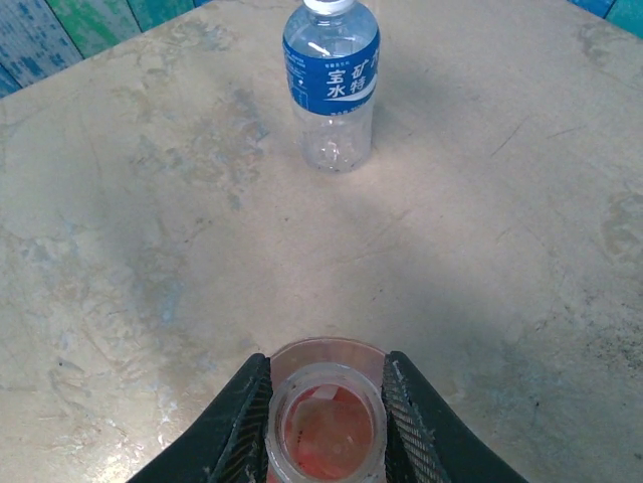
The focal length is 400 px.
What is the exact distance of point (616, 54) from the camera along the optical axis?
39.2cm

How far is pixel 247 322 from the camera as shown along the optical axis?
0.283 m

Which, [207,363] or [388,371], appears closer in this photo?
[388,371]

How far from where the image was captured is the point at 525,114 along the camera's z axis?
14.24 inches

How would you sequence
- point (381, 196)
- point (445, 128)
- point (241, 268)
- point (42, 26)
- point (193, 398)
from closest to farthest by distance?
point (193, 398), point (241, 268), point (381, 196), point (445, 128), point (42, 26)

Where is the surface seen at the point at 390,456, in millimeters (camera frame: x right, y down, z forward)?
(15, 47, 85)

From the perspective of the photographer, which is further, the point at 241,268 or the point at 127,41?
the point at 127,41

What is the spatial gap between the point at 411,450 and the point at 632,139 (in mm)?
394

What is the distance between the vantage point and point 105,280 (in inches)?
12.02

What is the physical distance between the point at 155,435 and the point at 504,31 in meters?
0.492

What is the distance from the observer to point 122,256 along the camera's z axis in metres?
0.315

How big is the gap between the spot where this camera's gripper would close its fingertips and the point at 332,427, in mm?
22

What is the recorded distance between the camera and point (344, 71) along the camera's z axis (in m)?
0.246

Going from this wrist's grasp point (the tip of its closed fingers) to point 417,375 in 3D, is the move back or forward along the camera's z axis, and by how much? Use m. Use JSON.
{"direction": "back", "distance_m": 0.018}

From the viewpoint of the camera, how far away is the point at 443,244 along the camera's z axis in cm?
30.4

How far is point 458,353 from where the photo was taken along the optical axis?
264mm

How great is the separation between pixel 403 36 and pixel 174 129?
0.261 meters

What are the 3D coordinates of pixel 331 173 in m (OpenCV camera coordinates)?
(0.008, -0.057, 0.342)

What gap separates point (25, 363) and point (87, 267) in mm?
78

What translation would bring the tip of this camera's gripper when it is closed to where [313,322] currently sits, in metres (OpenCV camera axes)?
(-0.007, 0.026, 0.185)

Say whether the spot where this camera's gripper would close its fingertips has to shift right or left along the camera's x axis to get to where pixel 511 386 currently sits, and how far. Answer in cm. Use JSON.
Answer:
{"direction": "right", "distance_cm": 12.1}

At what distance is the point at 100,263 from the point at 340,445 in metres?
0.279

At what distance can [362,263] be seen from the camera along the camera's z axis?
30.0cm

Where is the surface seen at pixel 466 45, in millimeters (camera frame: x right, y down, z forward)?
(153, -203, 411)

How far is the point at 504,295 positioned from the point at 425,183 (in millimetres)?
109

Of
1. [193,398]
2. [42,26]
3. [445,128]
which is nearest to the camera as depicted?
[193,398]

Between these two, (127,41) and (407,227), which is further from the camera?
(127,41)
